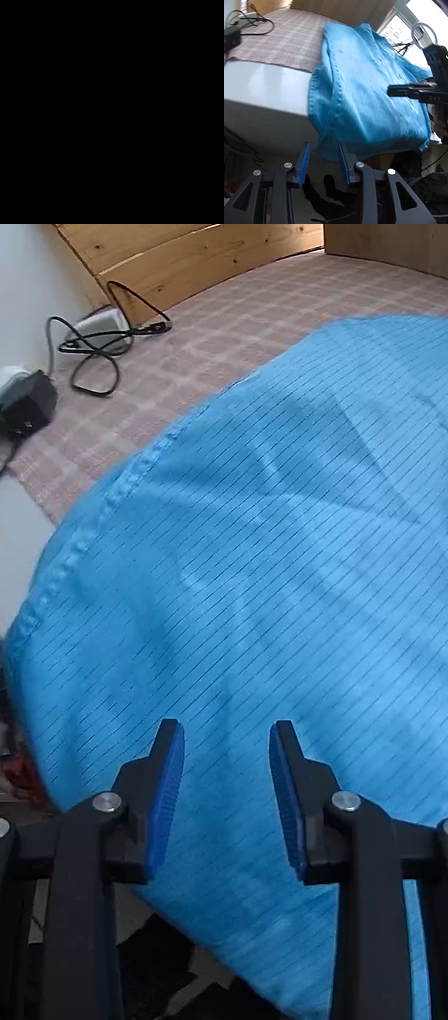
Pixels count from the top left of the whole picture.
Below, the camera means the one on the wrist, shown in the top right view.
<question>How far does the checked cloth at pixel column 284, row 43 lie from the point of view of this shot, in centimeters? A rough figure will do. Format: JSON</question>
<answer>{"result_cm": 17}</answer>
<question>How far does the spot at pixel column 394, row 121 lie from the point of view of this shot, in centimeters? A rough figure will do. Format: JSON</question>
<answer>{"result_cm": 21}</answer>
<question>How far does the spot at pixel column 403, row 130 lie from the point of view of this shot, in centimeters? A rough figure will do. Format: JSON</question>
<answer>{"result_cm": 21}</answer>
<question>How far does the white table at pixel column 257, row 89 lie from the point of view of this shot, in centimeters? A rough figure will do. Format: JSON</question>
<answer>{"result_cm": 11}</answer>
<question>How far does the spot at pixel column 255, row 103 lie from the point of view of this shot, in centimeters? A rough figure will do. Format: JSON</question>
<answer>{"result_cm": 10}</answer>
